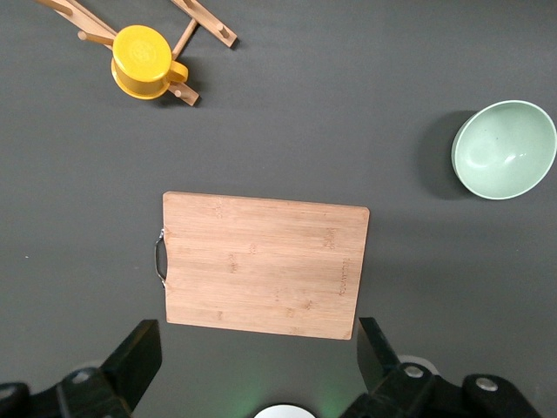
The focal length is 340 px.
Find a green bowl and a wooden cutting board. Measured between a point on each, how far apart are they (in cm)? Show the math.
Green bowl: at (506, 145), depth ≈ 49.2 cm
Wooden cutting board: at (258, 265), depth ≈ 56.1 cm
Difference in the image plane ≈ 41.4 cm
Depth difference = 56.1 - 49.2 = 6.9 cm
Straight-line distance = sqrt(difference in the image plane^2 + depth difference^2) = sqrt(41.4^2 + 6.9^2) = 42.0 cm
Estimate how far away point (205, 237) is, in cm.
55.5
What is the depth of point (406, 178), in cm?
52.3
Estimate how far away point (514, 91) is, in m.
0.48
